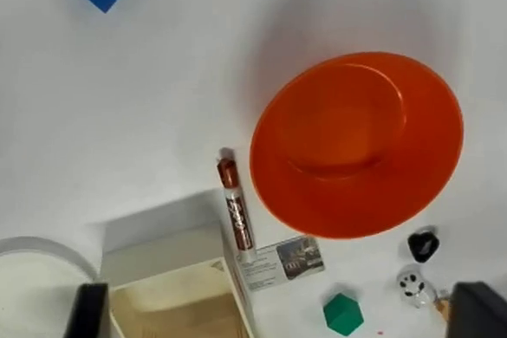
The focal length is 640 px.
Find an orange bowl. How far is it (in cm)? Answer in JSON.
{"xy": [354, 149], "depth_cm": 58.9}
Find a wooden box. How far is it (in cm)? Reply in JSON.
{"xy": [185, 262], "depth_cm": 61.1}
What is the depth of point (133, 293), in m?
0.700
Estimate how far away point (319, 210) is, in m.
0.585
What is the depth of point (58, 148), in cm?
60.3
